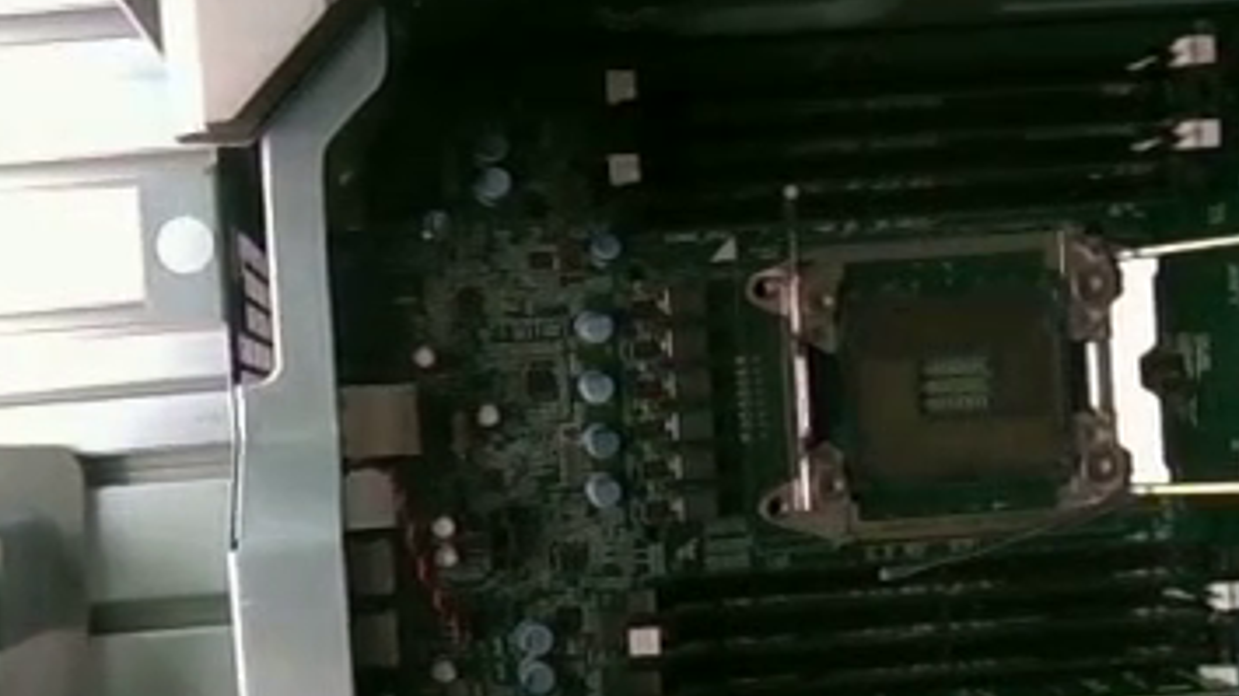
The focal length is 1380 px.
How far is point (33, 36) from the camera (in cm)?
36.6
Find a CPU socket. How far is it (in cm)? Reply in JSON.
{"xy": [943, 358], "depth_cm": 35.1}
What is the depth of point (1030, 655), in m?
0.353
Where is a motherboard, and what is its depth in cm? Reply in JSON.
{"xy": [922, 473], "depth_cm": 35.2}
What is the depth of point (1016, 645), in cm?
35.3
